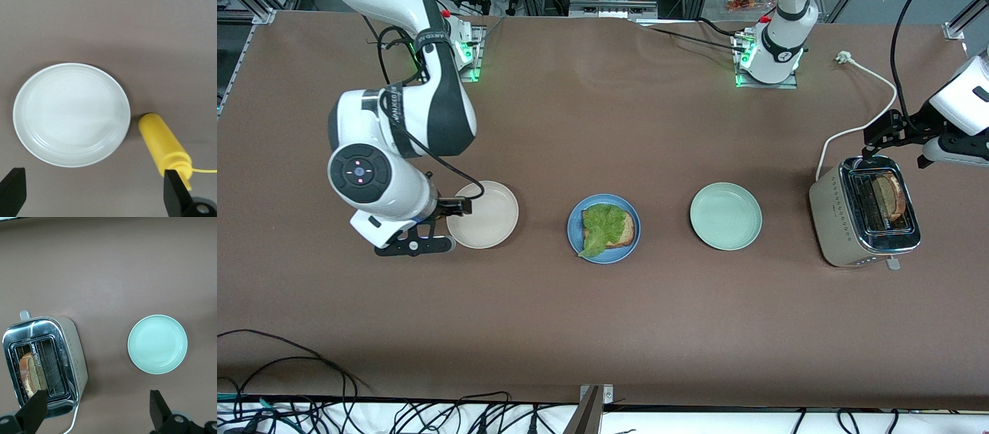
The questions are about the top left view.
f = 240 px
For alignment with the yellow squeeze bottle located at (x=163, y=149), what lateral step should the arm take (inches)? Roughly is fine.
3 inches right
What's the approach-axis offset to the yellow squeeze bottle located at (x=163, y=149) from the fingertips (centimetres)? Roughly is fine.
17 centimetres
